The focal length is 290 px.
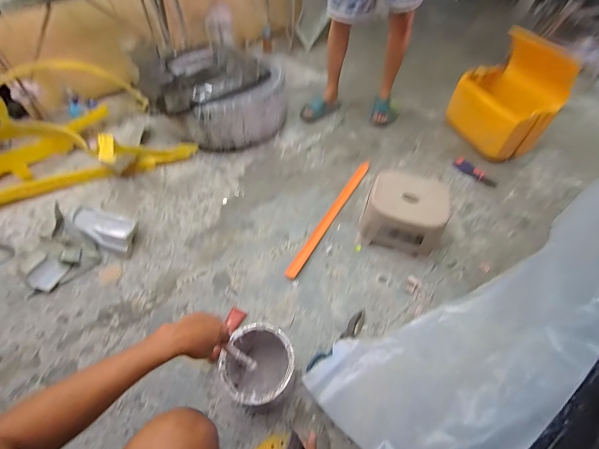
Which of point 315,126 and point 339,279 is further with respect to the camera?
point 315,126

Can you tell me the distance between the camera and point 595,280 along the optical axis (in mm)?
716

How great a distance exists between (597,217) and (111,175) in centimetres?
173.8

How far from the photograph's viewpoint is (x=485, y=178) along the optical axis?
1257 mm

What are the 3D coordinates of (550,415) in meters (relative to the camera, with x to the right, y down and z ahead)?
(0.470, 0.359, 0.543)

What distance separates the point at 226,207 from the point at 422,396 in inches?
35.73

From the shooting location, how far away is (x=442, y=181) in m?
1.281

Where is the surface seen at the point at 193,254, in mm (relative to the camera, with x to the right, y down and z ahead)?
(-378, 108, 1037)

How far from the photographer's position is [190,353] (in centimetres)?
47.0

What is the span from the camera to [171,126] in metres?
1.334

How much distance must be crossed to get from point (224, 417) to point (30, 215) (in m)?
1.092

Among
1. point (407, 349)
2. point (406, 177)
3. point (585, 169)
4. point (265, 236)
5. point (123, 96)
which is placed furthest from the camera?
point (123, 96)

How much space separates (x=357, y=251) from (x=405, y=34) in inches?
40.93

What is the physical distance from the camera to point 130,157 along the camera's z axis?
4.083ft

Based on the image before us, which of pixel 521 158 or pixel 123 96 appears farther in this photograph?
pixel 123 96

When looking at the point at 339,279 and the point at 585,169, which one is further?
the point at 585,169

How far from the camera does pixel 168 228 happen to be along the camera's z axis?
1111 millimetres

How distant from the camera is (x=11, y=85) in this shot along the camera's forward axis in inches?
48.64

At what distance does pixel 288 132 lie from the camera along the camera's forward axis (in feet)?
4.862

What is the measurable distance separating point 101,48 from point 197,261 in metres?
1.315

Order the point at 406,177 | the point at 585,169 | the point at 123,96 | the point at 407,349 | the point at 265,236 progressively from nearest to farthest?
the point at 407,349 → the point at 406,177 → the point at 265,236 → the point at 585,169 → the point at 123,96

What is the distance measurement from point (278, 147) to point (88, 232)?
0.856 metres

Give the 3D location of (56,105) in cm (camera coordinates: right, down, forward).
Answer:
(-119.4, -58.8, 142.6)
